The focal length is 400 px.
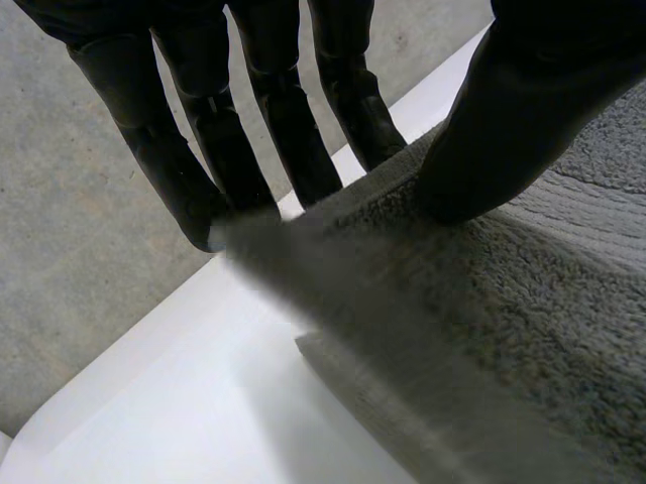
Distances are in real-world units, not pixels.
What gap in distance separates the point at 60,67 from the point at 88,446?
0.41 m

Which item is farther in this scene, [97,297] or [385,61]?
[385,61]

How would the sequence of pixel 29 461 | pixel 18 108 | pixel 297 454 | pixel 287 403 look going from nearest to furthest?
pixel 297 454 → pixel 287 403 → pixel 29 461 → pixel 18 108

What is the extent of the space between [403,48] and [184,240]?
0.46 m

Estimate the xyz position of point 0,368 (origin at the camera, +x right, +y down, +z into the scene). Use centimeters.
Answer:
(-38.8, 14.8, 47.1)

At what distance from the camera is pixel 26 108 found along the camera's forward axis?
443 mm

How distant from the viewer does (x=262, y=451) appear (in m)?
0.20

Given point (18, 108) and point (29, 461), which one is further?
point (18, 108)

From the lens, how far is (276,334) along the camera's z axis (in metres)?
0.28

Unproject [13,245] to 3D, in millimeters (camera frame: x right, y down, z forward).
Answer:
(-362, 0, 458)

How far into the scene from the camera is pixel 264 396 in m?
0.23

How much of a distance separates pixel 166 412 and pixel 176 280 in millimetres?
283

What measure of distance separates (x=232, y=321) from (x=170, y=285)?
0.785 ft

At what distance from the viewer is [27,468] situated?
359 mm

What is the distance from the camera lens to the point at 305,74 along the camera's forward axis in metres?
0.58

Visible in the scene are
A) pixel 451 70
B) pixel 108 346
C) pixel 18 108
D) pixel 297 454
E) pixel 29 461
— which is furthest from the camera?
pixel 451 70

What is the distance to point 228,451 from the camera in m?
0.21

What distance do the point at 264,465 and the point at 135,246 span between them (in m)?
0.41

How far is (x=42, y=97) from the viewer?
448 millimetres

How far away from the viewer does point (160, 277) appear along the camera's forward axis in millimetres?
533

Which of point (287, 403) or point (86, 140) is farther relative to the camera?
point (86, 140)

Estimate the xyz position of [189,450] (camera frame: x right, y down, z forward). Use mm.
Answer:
(-79, 120, 230)

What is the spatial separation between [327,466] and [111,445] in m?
0.21
